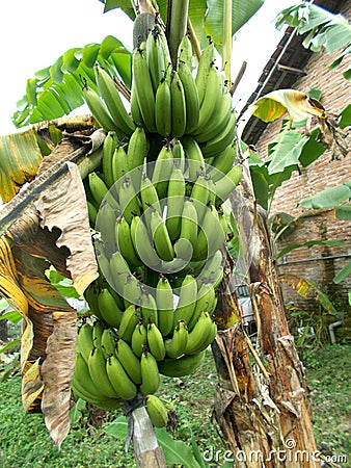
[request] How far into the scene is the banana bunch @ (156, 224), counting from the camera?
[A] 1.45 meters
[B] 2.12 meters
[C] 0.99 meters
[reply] C
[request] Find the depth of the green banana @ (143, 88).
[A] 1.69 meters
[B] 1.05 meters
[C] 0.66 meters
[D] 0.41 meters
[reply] B
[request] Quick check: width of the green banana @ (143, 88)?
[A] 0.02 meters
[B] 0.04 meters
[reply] B
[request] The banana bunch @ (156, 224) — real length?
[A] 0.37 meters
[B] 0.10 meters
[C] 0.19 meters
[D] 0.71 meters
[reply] D
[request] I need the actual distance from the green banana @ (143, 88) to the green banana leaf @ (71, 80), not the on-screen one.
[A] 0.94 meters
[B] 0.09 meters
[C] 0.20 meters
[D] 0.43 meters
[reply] A
